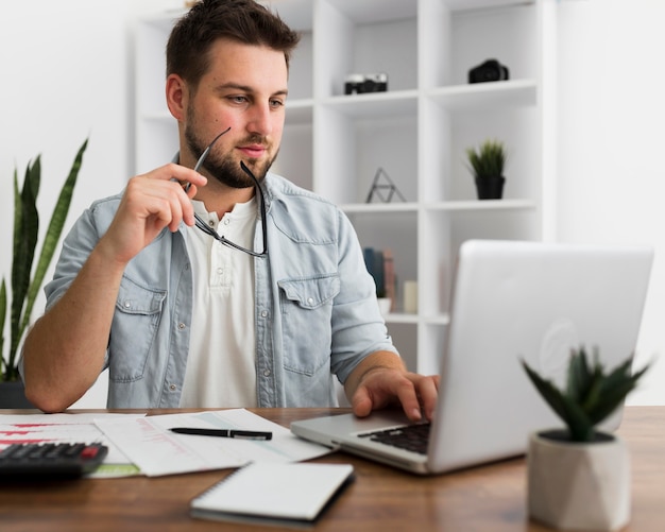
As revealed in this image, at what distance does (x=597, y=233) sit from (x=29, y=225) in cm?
208

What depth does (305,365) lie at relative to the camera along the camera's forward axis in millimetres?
1676

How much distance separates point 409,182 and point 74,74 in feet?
4.75

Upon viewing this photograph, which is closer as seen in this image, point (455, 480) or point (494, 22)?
point (455, 480)

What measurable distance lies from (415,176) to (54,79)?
1505 mm

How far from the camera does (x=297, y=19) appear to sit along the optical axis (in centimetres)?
323

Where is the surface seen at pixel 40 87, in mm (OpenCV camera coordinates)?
(-1121, -686, 2918)

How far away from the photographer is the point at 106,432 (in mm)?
1017

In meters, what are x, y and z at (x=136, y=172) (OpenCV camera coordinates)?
(-0.88, -0.42, 3.40)

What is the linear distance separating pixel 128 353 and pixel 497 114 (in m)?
2.02

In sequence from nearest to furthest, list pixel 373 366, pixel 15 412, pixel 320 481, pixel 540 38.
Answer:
pixel 320 481 → pixel 15 412 → pixel 373 366 → pixel 540 38

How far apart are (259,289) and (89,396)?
5.67ft

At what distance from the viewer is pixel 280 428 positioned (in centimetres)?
107

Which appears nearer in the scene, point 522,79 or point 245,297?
point 245,297

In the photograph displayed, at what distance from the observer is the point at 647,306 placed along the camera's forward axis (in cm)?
291

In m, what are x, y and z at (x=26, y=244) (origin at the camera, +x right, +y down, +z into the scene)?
(-1.05, -0.07, 2.59)

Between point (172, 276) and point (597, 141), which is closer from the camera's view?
point (172, 276)

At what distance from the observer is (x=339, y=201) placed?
3.12m

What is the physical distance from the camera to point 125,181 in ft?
11.1

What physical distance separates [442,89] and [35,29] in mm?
1558

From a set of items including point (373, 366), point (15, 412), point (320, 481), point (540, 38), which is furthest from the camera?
point (540, 38)

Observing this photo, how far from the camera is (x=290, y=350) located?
1659 millimetres

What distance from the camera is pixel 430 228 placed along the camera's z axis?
289 centimetres
